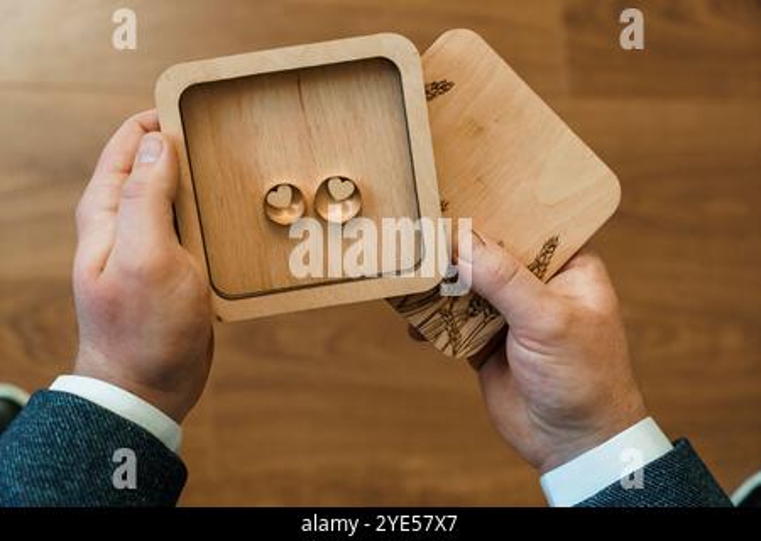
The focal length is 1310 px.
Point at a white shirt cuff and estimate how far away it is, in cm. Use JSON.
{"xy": [124, 406], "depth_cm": 62.7}
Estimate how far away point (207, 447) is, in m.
0.86
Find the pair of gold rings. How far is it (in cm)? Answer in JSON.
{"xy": [325, 202], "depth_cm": 65.6}
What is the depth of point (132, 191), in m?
0.61
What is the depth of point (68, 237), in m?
0.85
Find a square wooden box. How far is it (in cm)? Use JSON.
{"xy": [298, 149], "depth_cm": 65.4}
